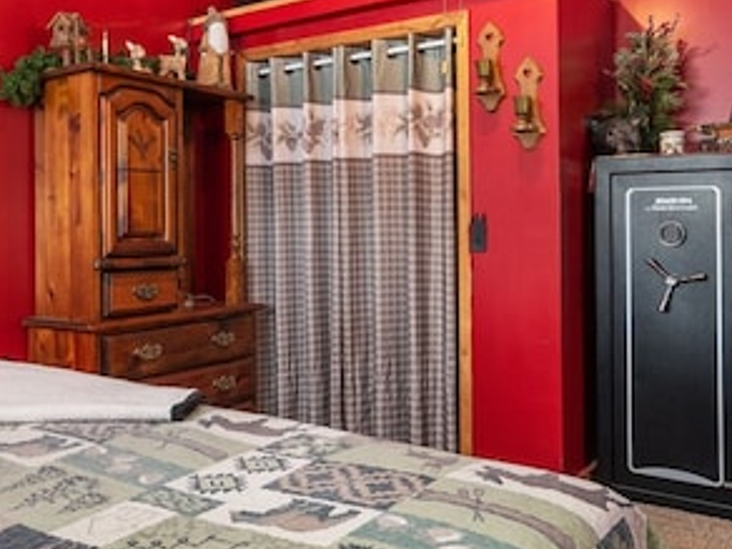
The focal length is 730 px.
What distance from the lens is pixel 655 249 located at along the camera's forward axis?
3020 millimetres

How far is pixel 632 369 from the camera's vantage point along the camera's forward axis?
122 inches

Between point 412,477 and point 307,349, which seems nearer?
point 412,477

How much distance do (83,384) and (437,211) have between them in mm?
1869

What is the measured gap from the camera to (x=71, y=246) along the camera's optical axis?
2.81 metres

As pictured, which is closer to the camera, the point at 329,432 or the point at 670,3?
the point at 329,432

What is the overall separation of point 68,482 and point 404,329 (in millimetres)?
2263

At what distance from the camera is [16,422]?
4.94ft

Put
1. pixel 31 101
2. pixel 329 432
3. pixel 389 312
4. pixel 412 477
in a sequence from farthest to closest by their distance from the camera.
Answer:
pixel 389 312 → pixel 31 101 → pixel 329 432 → pixel 412 477

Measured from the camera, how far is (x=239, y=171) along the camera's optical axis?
3.63 meters

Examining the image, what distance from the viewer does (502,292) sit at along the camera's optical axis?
3.12m

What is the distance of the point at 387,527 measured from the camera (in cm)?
100

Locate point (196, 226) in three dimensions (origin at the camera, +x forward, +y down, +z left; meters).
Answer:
(3.83, -0.26, 0.91)

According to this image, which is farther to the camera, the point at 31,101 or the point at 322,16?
the point at 322,16

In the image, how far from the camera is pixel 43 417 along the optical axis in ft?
4.93

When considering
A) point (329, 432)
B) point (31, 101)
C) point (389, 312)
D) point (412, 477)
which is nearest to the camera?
point (412, 477)

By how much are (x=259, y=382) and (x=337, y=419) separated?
42 centimetres

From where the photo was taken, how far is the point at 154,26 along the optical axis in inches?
137

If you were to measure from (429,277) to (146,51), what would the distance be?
1.76 m

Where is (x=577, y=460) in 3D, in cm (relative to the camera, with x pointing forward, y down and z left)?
(321, 78, -89)

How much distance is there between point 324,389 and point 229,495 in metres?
2.41

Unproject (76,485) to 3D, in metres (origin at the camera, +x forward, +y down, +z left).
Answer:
(1.17, 0.34, 0.47)

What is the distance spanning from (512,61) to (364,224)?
98 centimetres
